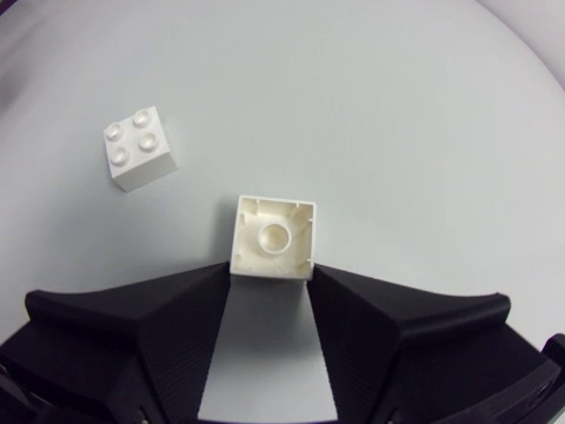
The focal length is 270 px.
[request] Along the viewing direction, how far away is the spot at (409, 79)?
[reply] 16.8 cm
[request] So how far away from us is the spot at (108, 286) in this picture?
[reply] 10.8 cm
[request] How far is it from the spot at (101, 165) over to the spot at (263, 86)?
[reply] 10.6 cm
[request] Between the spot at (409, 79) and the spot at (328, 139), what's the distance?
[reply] 9.5 cm
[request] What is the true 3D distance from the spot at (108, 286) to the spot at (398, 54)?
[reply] 25.3 cm
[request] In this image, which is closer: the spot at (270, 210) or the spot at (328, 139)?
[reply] the spot at (270, 210)
